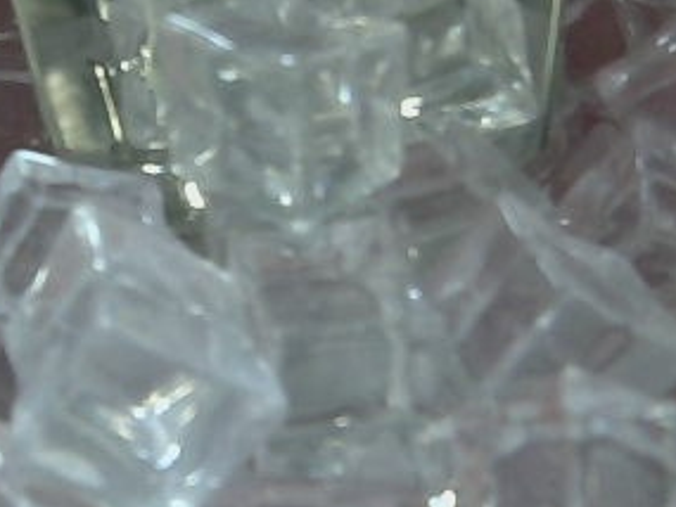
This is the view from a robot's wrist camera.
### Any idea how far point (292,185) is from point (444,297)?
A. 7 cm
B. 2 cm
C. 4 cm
B.

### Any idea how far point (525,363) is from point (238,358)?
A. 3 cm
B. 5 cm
A.

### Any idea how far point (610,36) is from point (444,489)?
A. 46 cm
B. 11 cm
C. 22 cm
B.

